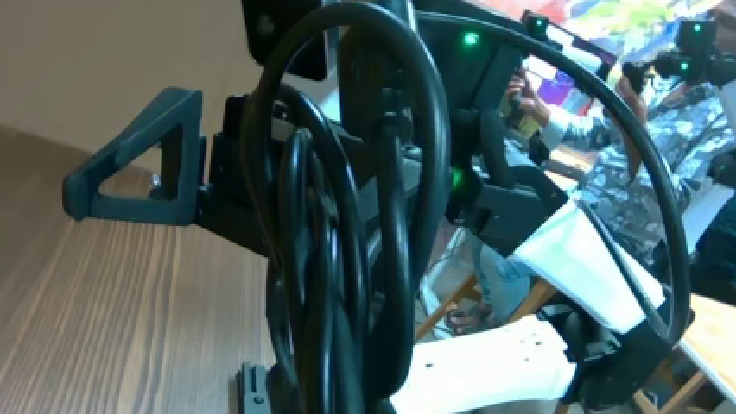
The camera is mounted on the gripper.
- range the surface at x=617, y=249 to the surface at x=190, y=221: 32 centimetres
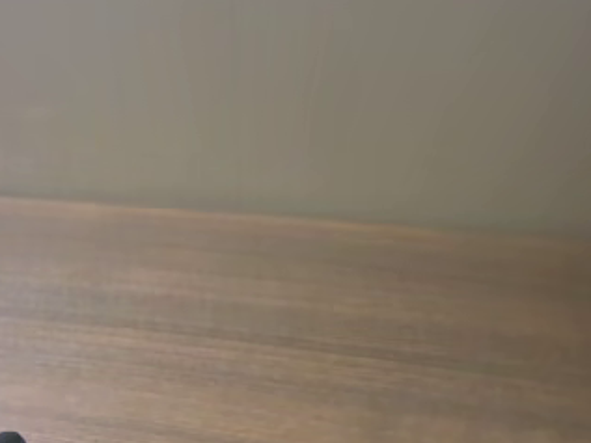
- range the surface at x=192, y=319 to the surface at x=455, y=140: 31 centimetres
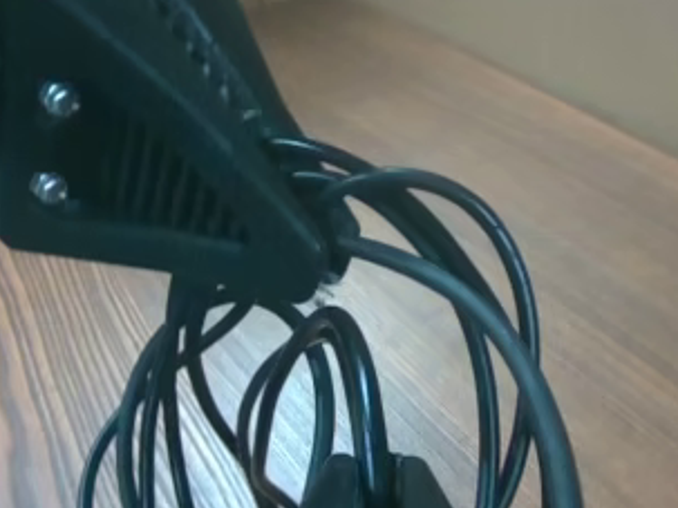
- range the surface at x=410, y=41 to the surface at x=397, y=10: 7 centimetres
